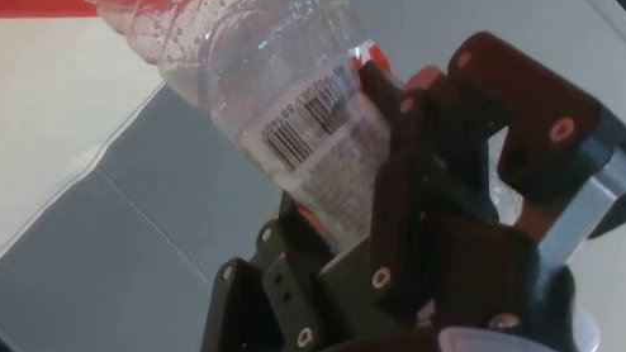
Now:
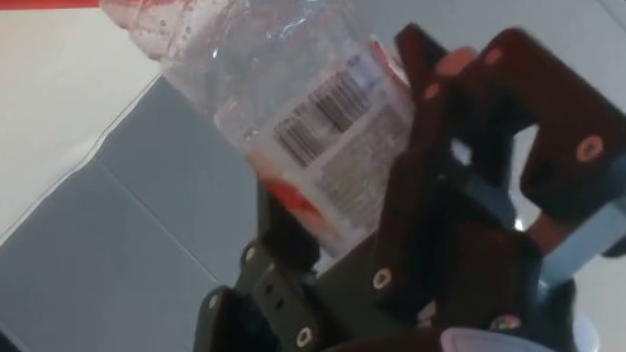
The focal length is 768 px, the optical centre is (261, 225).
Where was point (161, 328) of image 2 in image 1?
[163, 338]
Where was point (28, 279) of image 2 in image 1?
[31, 289]
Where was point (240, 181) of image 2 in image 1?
[242, 191]
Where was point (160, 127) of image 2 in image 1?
[162, 137]
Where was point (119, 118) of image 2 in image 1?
[121, 128]
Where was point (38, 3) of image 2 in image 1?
[38, 11]
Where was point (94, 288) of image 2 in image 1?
[96, 298]
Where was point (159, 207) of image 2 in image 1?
[161, 217]
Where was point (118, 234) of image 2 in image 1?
[120, 245]
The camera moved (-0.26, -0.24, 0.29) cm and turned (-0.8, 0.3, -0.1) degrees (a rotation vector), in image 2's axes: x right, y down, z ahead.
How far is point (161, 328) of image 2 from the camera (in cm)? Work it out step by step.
Same point in image 1: (163, 338)
Lens distortion: small
With the camera's turn undone = (163, 338) rotated by (0.8, -0.3, 0.1) degrees = (159, 327)
Disparity in x = 159 - 161 = -2 px, too small to triangulate
Estimated depth ~ 146.0 cm
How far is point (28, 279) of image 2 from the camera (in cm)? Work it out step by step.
Same point in image 1: (31, 289)
Lens distortion: small
With the camera's turn undone = (31, 289) rotated by (0.8, -0.3, 0.1) degrees = (27, 278)
Disparity in x = 27 - 28 = -1 px, too small to triangulate
Estimated depth ~ 148.8 cm
